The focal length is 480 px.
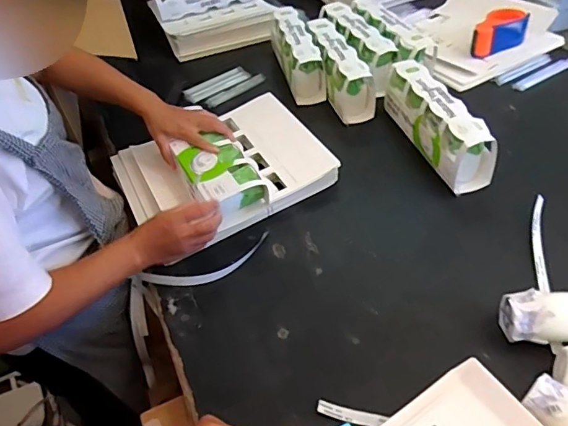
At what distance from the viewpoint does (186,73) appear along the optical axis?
1.16 meters

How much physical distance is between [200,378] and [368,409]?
0.20m

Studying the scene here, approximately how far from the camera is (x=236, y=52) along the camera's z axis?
1.16 metres

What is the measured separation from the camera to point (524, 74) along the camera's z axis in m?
0.97

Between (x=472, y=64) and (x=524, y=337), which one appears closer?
(x=524, y=337)

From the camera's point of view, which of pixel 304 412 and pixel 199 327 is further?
pixel 199 327

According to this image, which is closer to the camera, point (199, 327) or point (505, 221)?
point (199, 327)

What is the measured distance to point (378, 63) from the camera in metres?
0.93

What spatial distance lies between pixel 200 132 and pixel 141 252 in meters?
0.25

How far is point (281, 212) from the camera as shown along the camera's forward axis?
0.77 metres

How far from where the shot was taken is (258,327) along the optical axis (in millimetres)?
628

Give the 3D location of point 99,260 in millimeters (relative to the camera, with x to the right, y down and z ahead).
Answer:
(-229, 59, 596)

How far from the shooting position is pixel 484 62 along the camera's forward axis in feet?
3.30

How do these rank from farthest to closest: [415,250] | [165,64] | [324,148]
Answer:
1. [165,64]
2. [324,148]
3. [415,250]

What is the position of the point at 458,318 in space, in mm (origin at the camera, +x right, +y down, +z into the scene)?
(224, 136, 619)

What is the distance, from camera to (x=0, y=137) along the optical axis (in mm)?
505

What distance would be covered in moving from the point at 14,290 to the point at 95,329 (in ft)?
0.76

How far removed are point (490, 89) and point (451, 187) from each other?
0.31 meters

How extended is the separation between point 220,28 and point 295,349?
84.0 cm

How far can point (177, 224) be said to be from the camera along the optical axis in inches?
24.87

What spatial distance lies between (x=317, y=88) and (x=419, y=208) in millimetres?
360

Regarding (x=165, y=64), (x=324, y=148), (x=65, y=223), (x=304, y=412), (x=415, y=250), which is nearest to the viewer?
(x=304, y=412)

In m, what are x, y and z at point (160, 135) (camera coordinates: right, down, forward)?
(-0.199, -0.124, 0.772)
